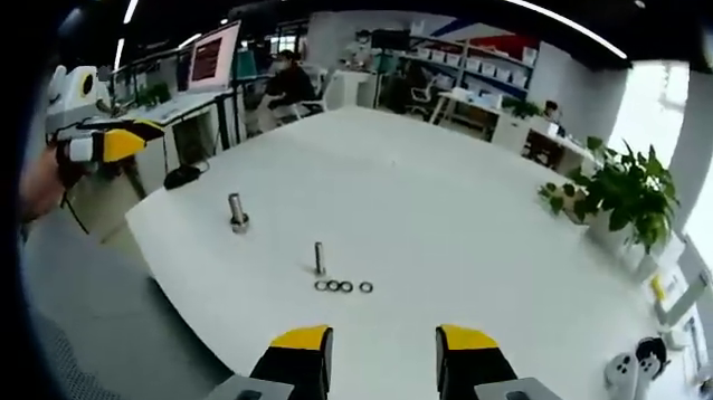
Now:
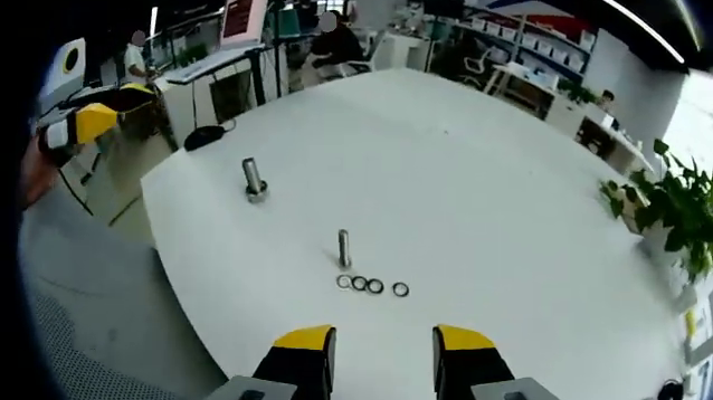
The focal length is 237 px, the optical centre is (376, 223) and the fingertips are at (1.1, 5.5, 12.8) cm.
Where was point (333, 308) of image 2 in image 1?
[314, 307]
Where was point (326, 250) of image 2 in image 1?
[303, 264]
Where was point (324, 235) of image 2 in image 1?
[301, 252]
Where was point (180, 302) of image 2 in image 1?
[179, 312]
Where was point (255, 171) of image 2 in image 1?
[239, 205]
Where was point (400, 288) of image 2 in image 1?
[365, 286]
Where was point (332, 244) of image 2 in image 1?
[308, 257]
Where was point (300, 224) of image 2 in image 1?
[279, 245]
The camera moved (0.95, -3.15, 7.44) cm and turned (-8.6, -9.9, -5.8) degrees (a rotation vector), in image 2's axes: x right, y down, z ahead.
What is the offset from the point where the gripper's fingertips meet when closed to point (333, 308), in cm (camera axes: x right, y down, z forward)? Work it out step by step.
In image 1: (314, 307)
Lens distortion: small
With the camera's turn undone = (314, 307) rotated by (8.6, 9.9, 5.8) degrees = (352, 263)
Disparity in y = 263 - 308 = -45 px
Pixels from centre = 263 - 223 = 40 px
Depth = (focal length · move down - pixels from centre · move ahead) / disparity = (237 · (-3.15) - 40 · 7.44) / (-45) = (-746.55 - 297.6) / (-45) = -1044.15 / (-45) = 23.2 cm
Right of the camera ≈ -4.4 cm
Down from the camera ≈ 8.8 cm
Offset = (right, down, depth) - fingertips = (-4.4, 8.8, 23.2) - (1.1, 5.5, 12.8) = (-5.5, 3.3, 10.4) cm
If I closed now, would that point be between the fingertips? no
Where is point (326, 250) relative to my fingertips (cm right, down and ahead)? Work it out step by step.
In image 1: (303, 264)
Lens distortion: small
With the camera's turn undone = (303, 264) rotated by (8.6, 9.9, 5.8) degrees = (345, 222)
Disparity in y = 222 - 250 = -28 px
Pixels from centre = 222 - 223 = -1 px
Depth = (focal length · move down - pixels from centre · move ahead) / disparity = (237 · (-3.15) - (-1) · 7.44) / (-28) = (-746.55 - (-7.44)) / (-28) = -739.11 / (-28) = 26.4 cm
Right of the camera = (x - centre x) · depth / focal length = (326 - 376) · 26.4 / 237 = -5.6 cm
Down from the camera = (y - centre y) · depth / focal length = (250 - 223) · 26.4 / 237 = 3.0 cm
Offset = (right, down, depth) - fingertips = (-5.6, 3.0, 26.4) - (1.1, 5.5, 12.8) = (-6.7, -2.5, 13.6) cm
If I closed now, would that point be between the fingertips? no
